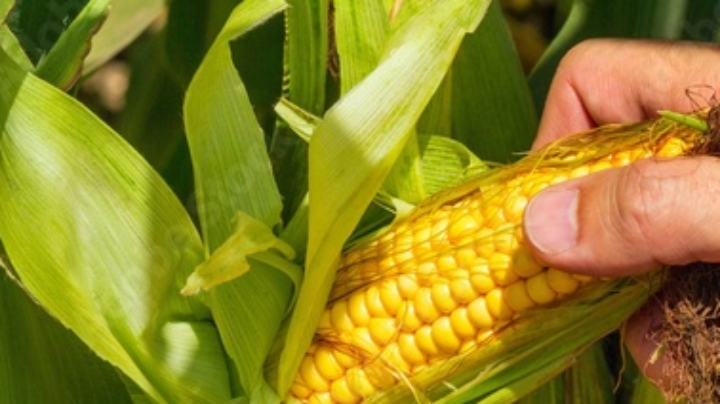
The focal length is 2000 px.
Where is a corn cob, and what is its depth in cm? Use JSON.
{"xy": [454, 273], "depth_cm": 52.7}
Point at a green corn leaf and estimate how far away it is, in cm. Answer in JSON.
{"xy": [107, 254], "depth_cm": 52.7}
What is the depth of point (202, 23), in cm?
65.8
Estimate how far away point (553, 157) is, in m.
0.55
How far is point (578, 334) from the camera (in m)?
0.55
